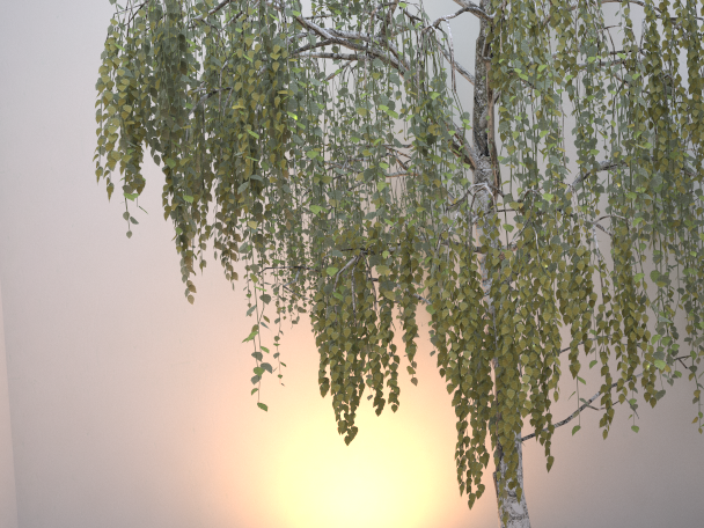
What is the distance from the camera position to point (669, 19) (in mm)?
2493

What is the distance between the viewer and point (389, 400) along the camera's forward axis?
2460mm

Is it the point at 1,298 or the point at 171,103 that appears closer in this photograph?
the point at 171,103

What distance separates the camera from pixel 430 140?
2575mm

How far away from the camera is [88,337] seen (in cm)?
465

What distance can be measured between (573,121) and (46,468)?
266 centimetres

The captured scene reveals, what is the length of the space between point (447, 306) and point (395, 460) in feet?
6.26

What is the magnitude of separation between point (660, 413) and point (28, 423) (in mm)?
2717

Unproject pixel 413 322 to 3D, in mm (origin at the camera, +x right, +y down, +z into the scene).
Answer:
(145, 144, 2527)

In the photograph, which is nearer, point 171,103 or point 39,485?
point 171,103

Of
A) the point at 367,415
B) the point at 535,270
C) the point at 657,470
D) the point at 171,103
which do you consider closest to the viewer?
the point at 535,270

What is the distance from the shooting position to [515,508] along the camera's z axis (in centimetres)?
317

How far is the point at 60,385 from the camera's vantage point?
4692mm

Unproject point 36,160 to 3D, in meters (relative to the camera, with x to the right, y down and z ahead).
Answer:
(-1.27, -0.41, 4.82)

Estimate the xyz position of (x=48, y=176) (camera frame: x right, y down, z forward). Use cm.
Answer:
(-122, -34, 480)

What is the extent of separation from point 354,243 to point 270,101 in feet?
1.27

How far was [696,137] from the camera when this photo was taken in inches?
98.6

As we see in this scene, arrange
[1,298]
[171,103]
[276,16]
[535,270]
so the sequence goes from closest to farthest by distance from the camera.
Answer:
[535,270] → [276,16] → [171,103] → [1,298]

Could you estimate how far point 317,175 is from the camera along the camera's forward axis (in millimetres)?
2868

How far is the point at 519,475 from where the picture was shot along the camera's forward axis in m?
3.21

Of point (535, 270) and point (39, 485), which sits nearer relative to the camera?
point (535, 270)

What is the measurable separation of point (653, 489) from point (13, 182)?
120 inches

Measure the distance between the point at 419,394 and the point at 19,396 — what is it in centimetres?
179
